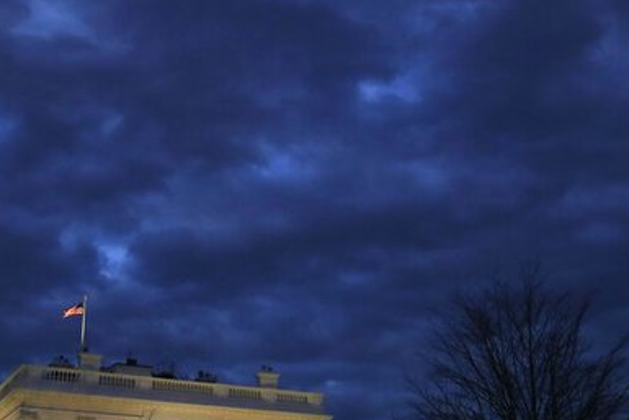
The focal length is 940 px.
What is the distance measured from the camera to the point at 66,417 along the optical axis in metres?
60.5

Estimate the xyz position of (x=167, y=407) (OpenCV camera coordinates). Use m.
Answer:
(-9.97, 13.41, 63.09)

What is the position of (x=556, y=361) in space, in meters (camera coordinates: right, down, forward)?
(6.62, 4.18, 25.95)

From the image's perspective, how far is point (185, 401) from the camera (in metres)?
64.3

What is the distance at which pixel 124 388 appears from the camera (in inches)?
2487

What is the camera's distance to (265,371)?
70.1m

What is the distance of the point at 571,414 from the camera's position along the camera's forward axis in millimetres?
25312

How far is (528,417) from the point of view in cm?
2525

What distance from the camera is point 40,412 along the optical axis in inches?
2345

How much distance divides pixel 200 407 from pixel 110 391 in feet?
20.6

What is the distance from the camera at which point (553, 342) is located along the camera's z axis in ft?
86.1

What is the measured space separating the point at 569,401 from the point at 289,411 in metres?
43.7

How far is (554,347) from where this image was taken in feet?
85.6

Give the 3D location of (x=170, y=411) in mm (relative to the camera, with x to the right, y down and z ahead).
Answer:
(-9790, 13696, 63369)
